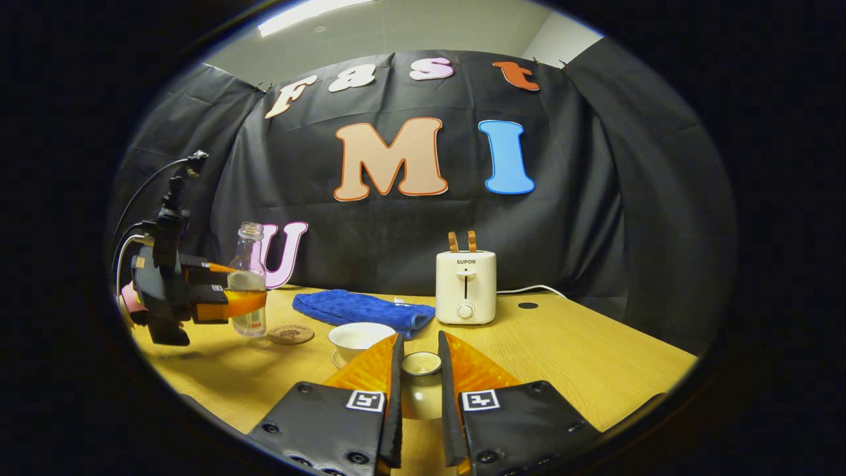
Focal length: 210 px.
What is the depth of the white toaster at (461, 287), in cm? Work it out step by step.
Physical span ≈ 12.2 cm
Endpoints: (436, 287), (495, 287)
Apparent span = 495 - 436 = 59 px
Distance = focal length * physical span / apparent span = 210 * 12.2 / 59 = 43.4 cm
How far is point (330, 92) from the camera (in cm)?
67.2
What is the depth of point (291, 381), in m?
0.172
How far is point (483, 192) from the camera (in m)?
0.640
